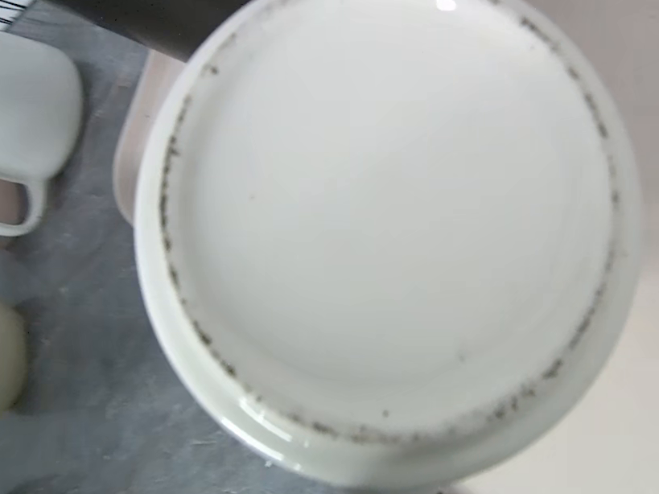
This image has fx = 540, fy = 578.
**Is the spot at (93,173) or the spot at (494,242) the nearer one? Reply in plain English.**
It looks like the spot at (494,242) is nearer.

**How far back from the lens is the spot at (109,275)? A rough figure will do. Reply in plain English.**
Depth: 361 mm.

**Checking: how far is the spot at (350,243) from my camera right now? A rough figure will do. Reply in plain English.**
Estimated at 77 mm.

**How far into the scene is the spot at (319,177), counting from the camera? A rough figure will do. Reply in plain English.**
Approximately 80 mm.

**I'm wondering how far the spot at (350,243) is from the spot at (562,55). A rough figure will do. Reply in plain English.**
The distance is about 41 mm.

